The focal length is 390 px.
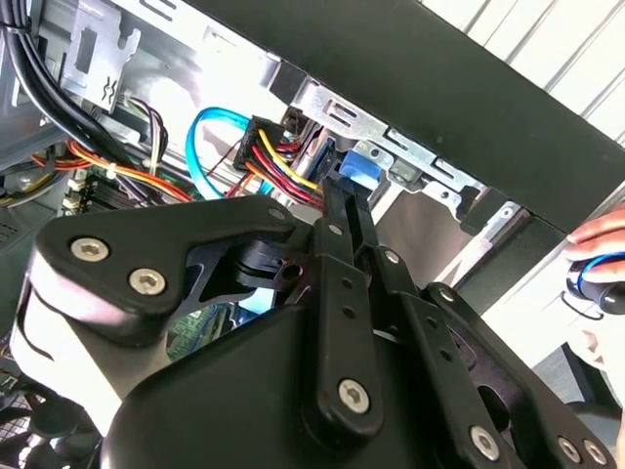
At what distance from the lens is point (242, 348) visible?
0.07 metres

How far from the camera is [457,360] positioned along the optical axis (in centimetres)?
8.5

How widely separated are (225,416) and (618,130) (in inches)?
14.87

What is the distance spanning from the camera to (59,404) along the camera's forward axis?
1.139 ft

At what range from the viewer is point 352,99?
0.13 metres

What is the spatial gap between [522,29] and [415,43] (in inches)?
8.51

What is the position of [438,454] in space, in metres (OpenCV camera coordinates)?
(0.022, 0.039, 0.067)

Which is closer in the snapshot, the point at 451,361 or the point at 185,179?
the point at 451,361

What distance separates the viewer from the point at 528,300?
1.296 ft

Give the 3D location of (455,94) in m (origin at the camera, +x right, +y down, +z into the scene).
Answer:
(0.048, -0.046, 0.129)

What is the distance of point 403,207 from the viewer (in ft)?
1.01

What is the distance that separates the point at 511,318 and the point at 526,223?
301mm

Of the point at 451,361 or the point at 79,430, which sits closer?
the point at 451,361

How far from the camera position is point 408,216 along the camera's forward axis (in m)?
0.29

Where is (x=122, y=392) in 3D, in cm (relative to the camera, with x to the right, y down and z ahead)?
(-3.0, 2.6, 6.2)

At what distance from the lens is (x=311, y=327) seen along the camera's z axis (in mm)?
81

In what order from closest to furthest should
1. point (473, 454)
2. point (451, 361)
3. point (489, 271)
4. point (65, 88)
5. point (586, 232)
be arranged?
point (473, 454)
point (451, 361)
point (489, 271)
point (65, 88)
point (586, 232)

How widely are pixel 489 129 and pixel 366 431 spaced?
0.11 m

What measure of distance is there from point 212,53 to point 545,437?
14.1 centimetres

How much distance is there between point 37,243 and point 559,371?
6.606 feet

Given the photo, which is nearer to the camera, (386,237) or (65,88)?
(65,88)

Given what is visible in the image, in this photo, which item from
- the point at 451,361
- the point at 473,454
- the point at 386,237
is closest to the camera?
the point at 473,454

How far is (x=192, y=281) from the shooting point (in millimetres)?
92
